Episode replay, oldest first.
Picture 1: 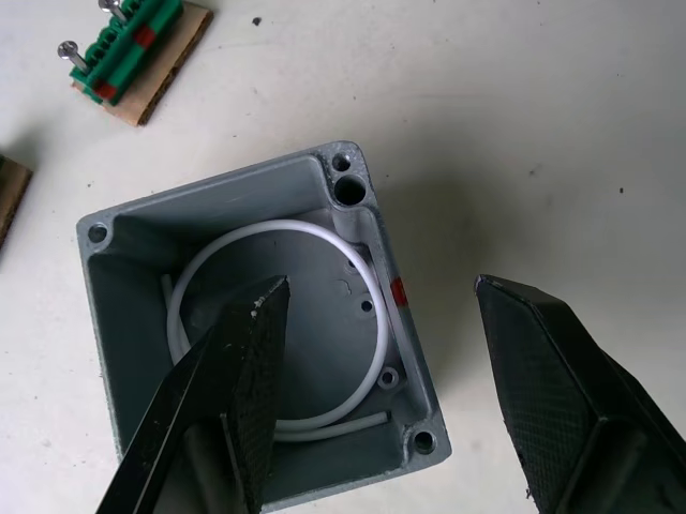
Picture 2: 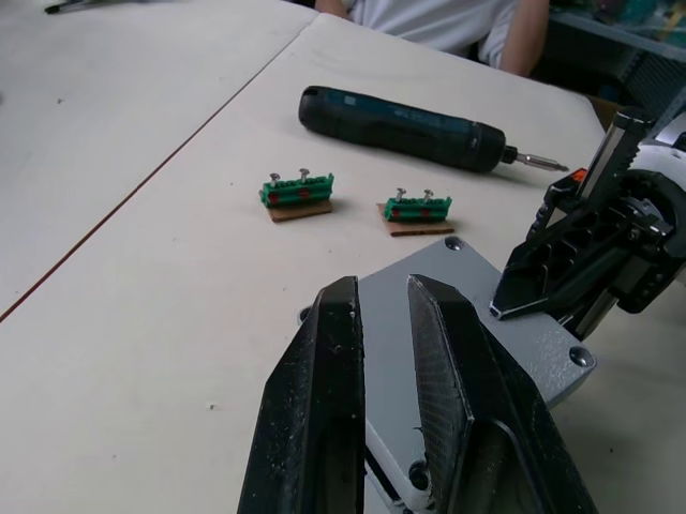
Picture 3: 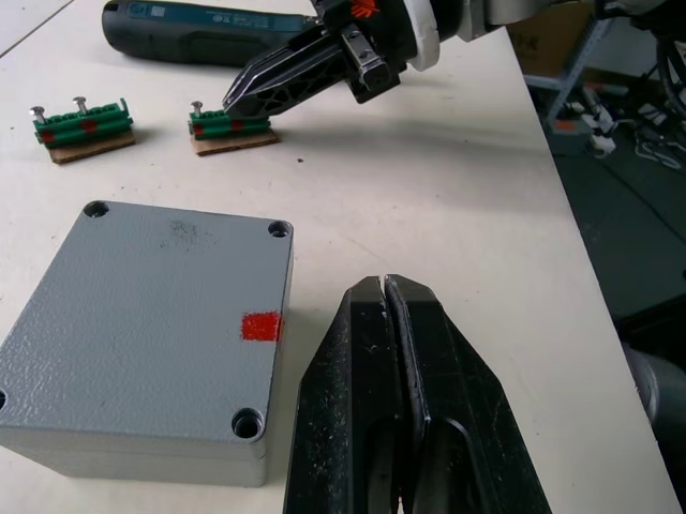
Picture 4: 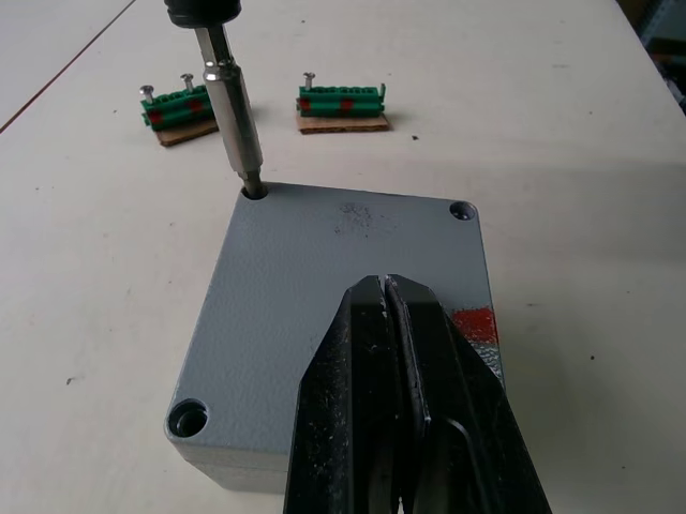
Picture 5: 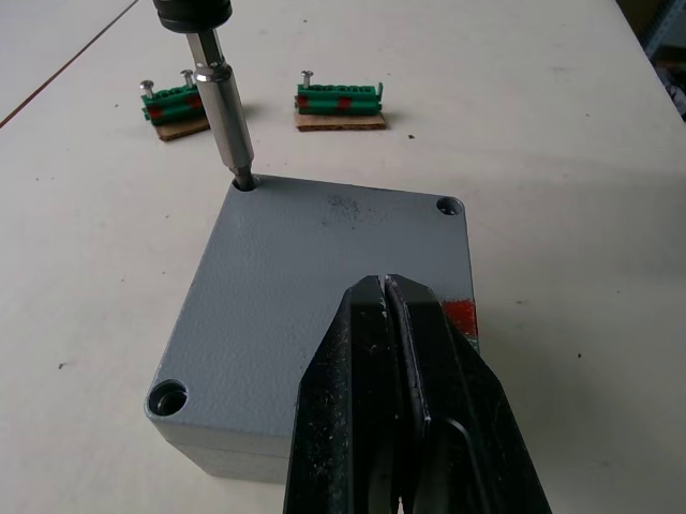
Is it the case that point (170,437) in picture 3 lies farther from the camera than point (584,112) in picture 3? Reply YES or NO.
NO
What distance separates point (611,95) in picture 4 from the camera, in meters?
Around 0.274 metres
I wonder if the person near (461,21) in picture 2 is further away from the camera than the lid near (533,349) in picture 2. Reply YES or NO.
YES
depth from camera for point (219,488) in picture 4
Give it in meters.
Around 0.127 metres
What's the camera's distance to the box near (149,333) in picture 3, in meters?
Around 0.116 metres
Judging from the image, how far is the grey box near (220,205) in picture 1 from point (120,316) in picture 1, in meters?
Around 0.037 metres
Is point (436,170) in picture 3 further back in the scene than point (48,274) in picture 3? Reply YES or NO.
YES
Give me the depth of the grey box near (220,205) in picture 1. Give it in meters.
Around 0.110 metres
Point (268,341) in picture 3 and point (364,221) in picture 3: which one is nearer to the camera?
Point (268,341) in picture 3
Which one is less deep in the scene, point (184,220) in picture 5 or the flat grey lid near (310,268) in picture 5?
The flat grey lid near (310,268) in picture 5
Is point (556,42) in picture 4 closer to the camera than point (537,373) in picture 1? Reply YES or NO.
NO
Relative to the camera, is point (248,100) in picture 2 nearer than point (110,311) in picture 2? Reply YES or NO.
NO
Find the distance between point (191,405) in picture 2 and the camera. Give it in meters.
Around 0.174 metres
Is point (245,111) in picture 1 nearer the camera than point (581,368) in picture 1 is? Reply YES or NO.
NO
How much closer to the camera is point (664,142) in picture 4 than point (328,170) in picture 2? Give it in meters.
0.067 metres
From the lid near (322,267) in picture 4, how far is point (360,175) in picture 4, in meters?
Around 0.112 metres
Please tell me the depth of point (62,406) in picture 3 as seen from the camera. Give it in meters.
Around 0.101 metres
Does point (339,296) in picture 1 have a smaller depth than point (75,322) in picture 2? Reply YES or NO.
YES
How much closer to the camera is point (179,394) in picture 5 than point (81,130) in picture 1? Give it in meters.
0.054 metres
